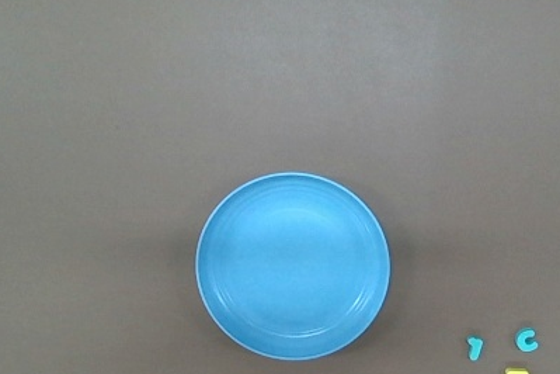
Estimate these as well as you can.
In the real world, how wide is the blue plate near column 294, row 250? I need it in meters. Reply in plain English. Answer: Measured across, the blue plate near column 294, row 250 comes to 0.197 meters.
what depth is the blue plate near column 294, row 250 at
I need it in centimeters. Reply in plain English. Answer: The estimated depth of the blue plate near column 294, row 250 from the camera is 57.3 centimeters.
